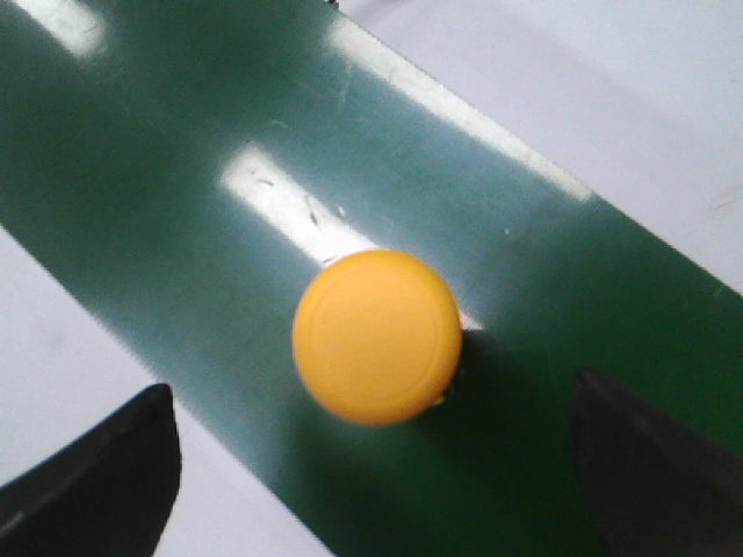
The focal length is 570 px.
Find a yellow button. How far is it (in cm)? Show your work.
Position in the image: (377, 334)
Edge pixels: (377, 250), (377, 425)
Apparent span = 425 - 250 = 175 px
Real span: about 3.9 cm
Distance = focal length * real span / apparent span = 570 * 3.9 / 175 = 12.7 cm
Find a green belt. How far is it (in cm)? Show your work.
Position in the image: (141, 174)
Edge pixels: (221, 440), (459, 103)
Apparent span = sqrt((459 - 221)^2 + (440 - 103)^2) = 413 px
Real span: about 14.8 cm
Distance = focal length * real span / apparent span = 570 * 14.8 / 413 = 20.4 cm
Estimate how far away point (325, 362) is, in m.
0.124
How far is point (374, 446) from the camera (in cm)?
19.4
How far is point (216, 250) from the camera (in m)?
0.213
